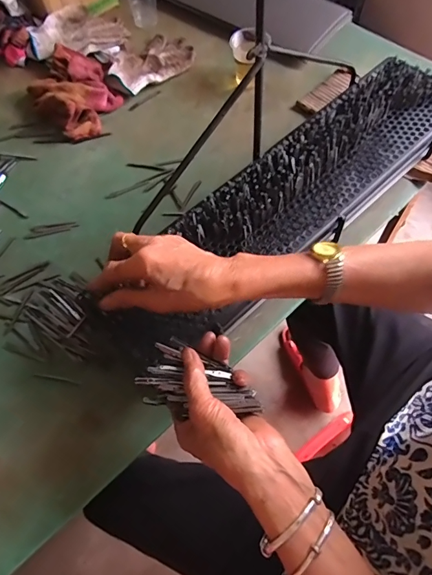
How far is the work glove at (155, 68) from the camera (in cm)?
74.9
